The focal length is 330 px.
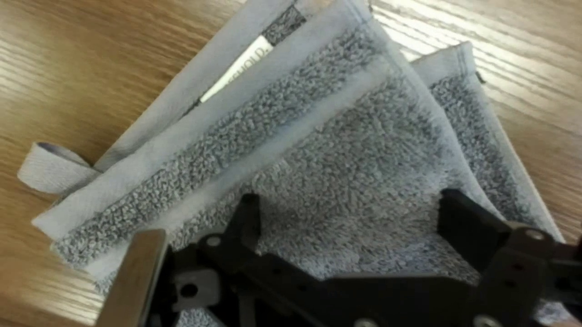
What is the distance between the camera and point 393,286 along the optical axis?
9.3 cm

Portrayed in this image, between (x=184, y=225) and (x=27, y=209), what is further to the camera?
(x=27, y=209)

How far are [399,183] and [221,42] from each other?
0.10 m

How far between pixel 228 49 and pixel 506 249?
132mm

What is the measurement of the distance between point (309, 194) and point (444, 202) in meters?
0.06

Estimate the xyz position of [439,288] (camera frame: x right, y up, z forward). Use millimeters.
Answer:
(40, -34, 92)

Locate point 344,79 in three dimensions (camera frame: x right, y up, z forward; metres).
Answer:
(0.022, 0.037, 0.144)

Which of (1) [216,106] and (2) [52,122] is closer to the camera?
(1) [216,106]

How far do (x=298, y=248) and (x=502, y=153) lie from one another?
4.20 inches

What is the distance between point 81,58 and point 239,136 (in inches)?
3.89

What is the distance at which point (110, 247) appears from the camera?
161mm

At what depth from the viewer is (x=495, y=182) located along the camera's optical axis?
0.16 m

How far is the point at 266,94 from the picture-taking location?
14.3 centimetres

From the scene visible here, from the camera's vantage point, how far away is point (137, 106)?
0.567 ft

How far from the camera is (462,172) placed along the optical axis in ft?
0.50

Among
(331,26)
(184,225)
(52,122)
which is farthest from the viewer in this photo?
(52,122)

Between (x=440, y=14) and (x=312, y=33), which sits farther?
(x=440, y=14)

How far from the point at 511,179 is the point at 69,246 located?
0.21 metres

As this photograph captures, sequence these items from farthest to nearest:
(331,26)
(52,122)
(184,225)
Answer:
(52,122)
(184,225)
(331,26)

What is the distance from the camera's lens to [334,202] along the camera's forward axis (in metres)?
0.16

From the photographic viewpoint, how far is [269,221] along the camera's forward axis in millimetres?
159

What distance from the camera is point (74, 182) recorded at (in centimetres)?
16.1

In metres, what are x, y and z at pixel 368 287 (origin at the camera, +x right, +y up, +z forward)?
(0.021, -0.034, 0.092)
